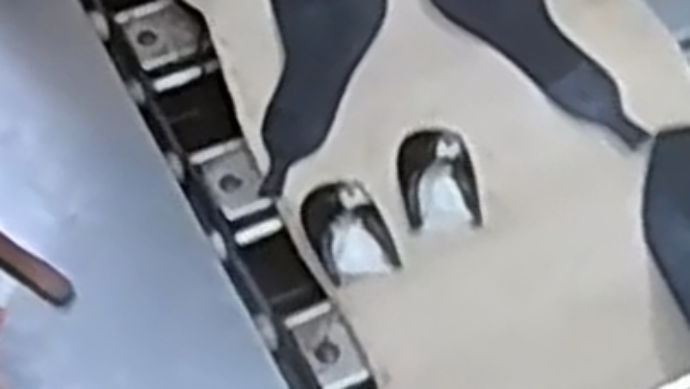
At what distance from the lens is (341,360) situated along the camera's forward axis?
0.803 meters

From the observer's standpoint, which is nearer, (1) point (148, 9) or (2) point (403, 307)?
(2) point (403, 307)

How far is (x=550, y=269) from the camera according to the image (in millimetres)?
850

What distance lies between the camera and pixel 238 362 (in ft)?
2.555

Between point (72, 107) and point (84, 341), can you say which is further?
point (72, 107)

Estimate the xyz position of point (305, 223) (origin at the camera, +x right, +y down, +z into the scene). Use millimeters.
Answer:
(-25, 18, 851)

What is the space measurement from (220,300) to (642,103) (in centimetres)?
31.1

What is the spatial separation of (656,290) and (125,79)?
0.362 meters

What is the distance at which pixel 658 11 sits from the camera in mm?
967

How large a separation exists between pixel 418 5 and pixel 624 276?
239 mm

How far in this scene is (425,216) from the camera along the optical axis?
857 mm

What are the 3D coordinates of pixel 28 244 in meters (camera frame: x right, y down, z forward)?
(-0.189, 0.030, 0.803)

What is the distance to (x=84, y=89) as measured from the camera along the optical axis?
0.889 m

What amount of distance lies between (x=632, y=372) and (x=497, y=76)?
0.717 ft

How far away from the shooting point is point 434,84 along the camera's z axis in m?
0.914

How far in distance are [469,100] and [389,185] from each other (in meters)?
0.091

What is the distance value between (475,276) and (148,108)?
23.8 centimetres

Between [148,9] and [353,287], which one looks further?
[148,9]

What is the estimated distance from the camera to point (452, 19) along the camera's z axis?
3.107 feet

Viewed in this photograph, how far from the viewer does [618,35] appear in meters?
0.945

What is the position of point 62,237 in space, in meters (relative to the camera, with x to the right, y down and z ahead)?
(-0.169, 0.026, 0.806)
